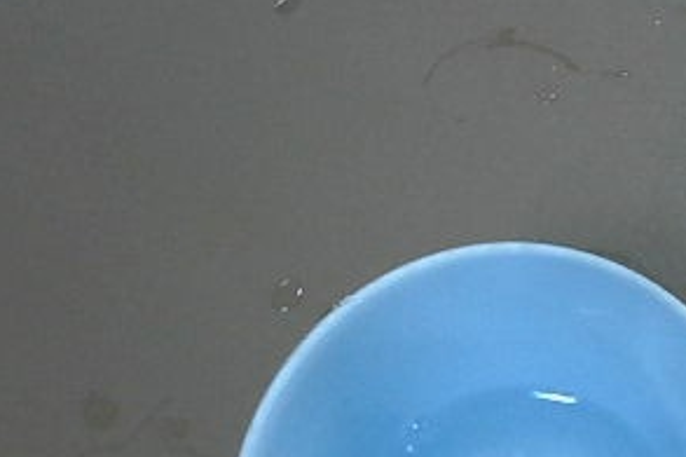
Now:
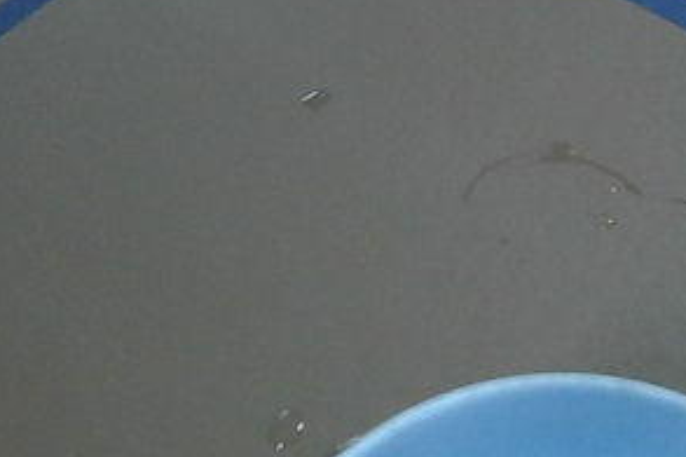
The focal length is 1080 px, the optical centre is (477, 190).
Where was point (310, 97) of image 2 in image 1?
[280, 3]
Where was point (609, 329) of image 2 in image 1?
[555, 190]
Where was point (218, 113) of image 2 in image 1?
[200, 24]
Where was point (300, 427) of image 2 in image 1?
[300, 292]
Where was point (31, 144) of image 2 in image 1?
[37, 65]
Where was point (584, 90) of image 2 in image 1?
out of view
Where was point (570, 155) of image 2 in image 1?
[514, 40]
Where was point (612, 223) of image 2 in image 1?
[553, 98]
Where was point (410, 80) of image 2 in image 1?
out of view
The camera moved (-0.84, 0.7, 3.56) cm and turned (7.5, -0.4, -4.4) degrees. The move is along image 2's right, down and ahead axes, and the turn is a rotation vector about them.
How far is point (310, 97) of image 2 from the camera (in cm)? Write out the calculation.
In image 1: (280, 3)
Lens distortion: small
Without the rotation = (280, 3) rotated by (-7.5, 0.4, 4.4) degrees = (300, 132)
Disparity in y = 132 - 97 = 35 px
Pixels from centre = 132 - 190 = -58 px
Depth = (focal length × move down - pixels from centre × move ahead) / disparity = (1080 × 0.7 - (-58) × 3.56) / 35 = (756 - (-206.48)) / 35 = 962.48 / 35 = 27.5 cm
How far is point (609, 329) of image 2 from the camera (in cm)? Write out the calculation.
In image 1: (555, 190)
Lens distortion: small
Without the rotation = (555, 190) rotated by (-7.5, 0.4, 4.4) degrees = (558, 338)
Disparity in x = 558 - 609 = -51 px
Pixels from centre = 558 - 477 = 81 px
Depth = (focal length × move right - pixels from centre × move ahead) / disparity = (1080 × (-0.84) - 81 × 3.56) / (-51) = (-907.2 - 288.36) / (-51) = -1195.56 / (-51) = 23.4 cm
